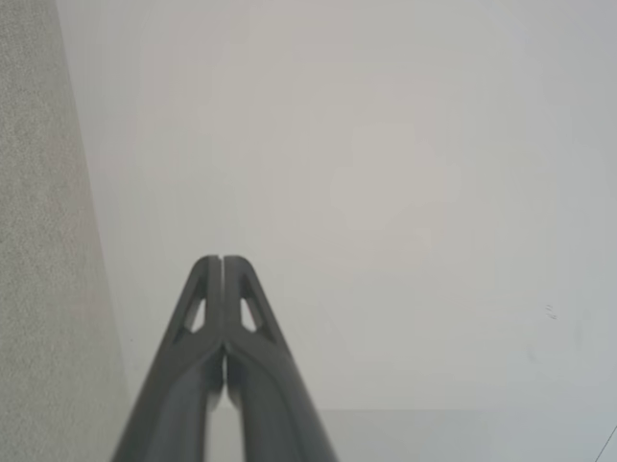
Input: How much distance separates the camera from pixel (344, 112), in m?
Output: 0.560 metres
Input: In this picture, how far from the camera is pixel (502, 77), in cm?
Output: 52.5 centimetres
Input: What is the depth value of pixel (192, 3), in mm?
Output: 484 millimetres
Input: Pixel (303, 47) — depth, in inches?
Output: 20.3 inches
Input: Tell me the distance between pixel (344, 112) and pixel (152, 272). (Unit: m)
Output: 0.381 metres
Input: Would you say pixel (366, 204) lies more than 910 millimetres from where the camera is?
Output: No
